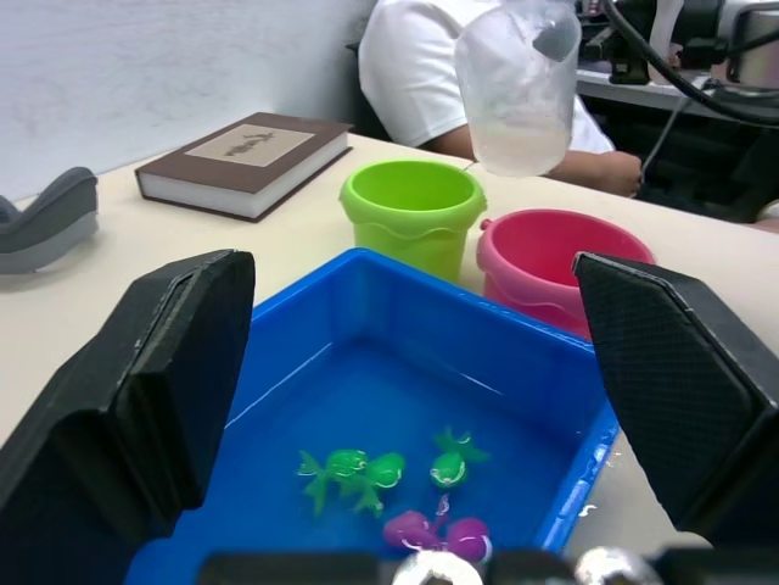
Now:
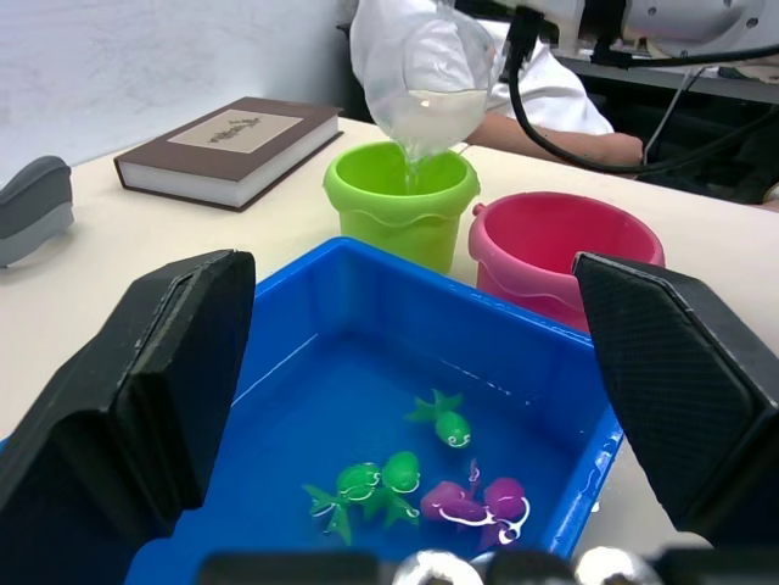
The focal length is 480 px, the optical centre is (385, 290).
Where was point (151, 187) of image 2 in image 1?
[170, 197]
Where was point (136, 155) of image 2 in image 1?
[157, 166]
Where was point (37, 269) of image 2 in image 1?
[63, 274]
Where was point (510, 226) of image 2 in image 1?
[516, 240]
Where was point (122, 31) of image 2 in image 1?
[144, 48]
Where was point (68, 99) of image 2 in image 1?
[92, 112]
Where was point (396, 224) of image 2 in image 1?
[408, 237]
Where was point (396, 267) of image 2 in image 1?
[409, 277]
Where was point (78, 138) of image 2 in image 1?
[99, 149]
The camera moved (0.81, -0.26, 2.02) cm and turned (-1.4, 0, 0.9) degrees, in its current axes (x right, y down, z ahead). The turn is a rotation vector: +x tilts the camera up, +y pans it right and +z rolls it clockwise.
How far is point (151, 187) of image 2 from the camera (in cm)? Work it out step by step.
In image 1: (170, 197)
Lens distortion: small
Without the rotation = (170, 197) rotated by (1.4, 0, -0.9) degrees = (167, 188)
Shift in x = 167 - 151 = 16 px
Pixels from centre = 167 - 385 = -218 px
Depth = (focal length · move right - pixels from centre · move ahead) / shift = (480 · 0.81 - (-218) · 2.02) / 16 = (388.8 - (-440.36)) / 16 = 829.16 / 16 = 51.8 cm
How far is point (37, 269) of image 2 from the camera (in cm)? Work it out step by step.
In image 1: (63, 274)
Lens distortion: small
Without the rotation = (63, 274) rotated by (1.4, 0, -0.9) degrees = (62, 267)
Shift in x = 62 - 37 = 25 px
Pixels from centre = 62 - 385 = -323 px
Depth = (focal length · move right - pixels from centre · move ahead) / shift = (480 · 0.81 - (-323) · 2.02) / 25 = (388.8 - (-652.46)) / 25 = 1041.26 / 25 = 41.7 cm
